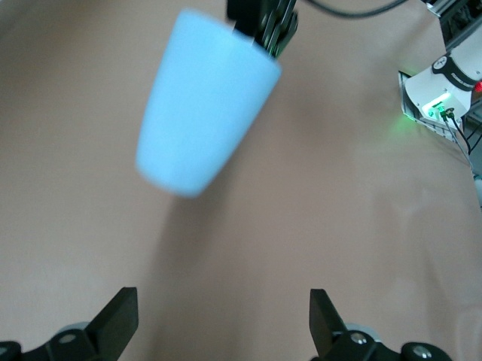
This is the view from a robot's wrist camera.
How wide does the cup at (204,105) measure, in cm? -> 9.1 centimeters
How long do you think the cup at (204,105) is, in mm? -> 138 millimeters
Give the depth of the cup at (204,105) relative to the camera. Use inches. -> 8.9 inches
